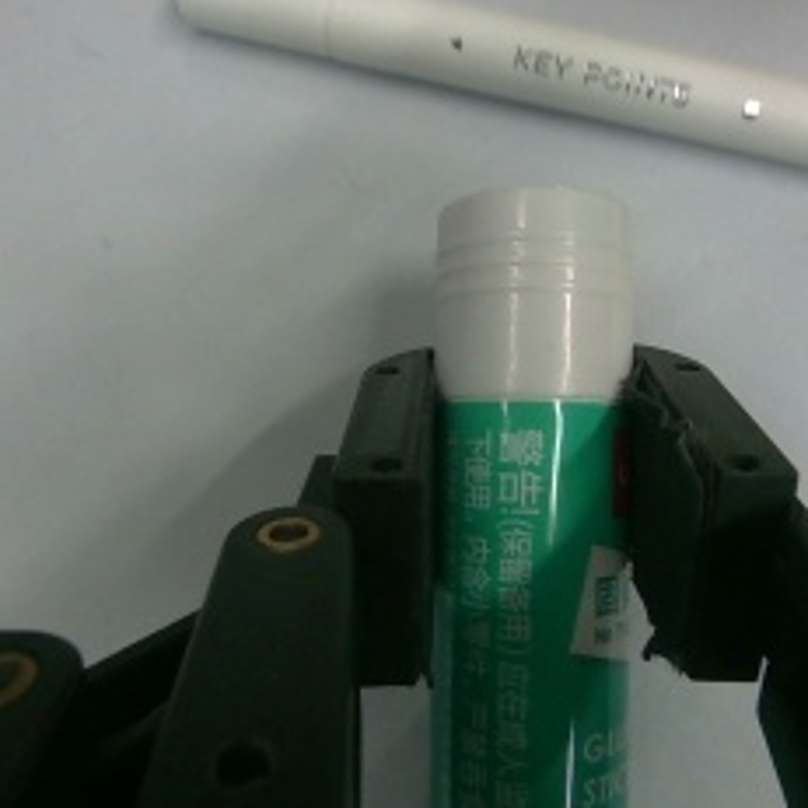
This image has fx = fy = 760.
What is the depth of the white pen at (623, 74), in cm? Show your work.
Actual size: about 1.2 cm
Edge pixels: (613, 121), (631, 43)
Size in pixels = sqrt((631 - 613)^2 + (121 - 43)^2) = 80 px
Depth = focal length * actual size / size in pixels = 760 * 1.2 / 80 = 11.4 cm
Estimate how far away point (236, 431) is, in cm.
12.6
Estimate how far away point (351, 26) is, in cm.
12.5
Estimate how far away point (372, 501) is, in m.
0.073
